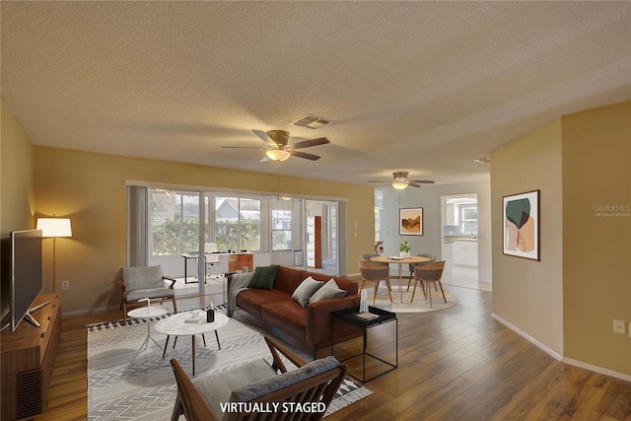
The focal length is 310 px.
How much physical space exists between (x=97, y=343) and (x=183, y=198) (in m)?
4.35

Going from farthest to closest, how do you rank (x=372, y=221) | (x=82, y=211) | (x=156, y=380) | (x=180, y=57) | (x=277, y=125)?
(x=372, y=221) > (x=82, y=211) > (x=277, y=125) > (x=156, y=380) > (x=180, y=57)

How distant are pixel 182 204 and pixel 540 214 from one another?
7056 millimetres

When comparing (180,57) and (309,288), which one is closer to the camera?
(180,57)

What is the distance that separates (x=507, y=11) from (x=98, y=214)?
580 cm

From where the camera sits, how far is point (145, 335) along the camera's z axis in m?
4.04

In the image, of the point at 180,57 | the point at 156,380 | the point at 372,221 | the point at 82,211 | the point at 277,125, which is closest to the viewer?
the point at 180,57

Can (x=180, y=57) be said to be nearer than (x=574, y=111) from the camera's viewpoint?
Yes

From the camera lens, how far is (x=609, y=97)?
2859 mm

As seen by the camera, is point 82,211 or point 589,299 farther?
point 82,211

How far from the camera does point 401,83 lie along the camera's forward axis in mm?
2568

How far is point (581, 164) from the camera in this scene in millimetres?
3186

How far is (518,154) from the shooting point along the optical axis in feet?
13.9

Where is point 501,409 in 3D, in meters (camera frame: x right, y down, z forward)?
(1.44, 1.54, 2.43)

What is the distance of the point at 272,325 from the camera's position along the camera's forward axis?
392 cm

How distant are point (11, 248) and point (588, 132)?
5279 millimetres

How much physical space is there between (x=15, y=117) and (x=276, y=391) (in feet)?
13.2

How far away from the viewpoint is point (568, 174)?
326 centimetres

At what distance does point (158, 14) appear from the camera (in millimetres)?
1743

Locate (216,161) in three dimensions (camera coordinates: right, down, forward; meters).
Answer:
(-1.81, -0.90, 5.71)

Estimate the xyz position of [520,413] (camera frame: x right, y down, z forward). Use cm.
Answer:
(156, 154, 238)

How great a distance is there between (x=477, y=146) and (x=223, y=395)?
4517mm

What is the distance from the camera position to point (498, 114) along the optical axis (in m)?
3.32
